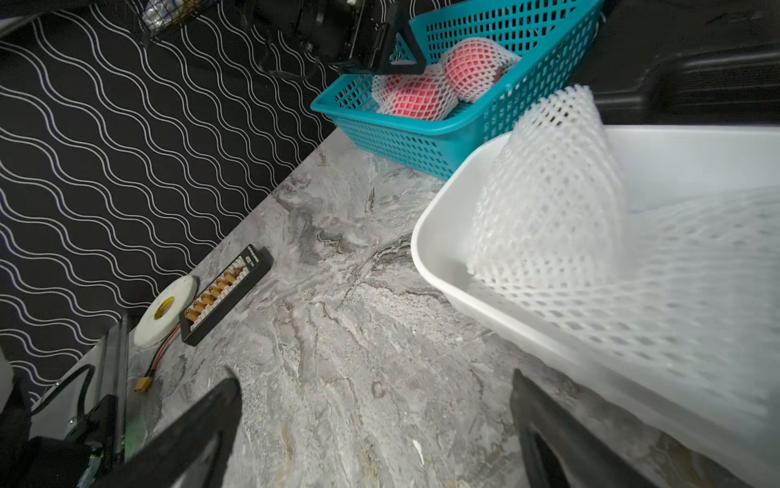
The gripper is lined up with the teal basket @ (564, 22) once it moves 16.1cm right and 13.9cm up.
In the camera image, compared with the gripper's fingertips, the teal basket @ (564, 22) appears higher.
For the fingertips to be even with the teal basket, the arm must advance 23.1cm.
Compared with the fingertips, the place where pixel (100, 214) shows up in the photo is higher.
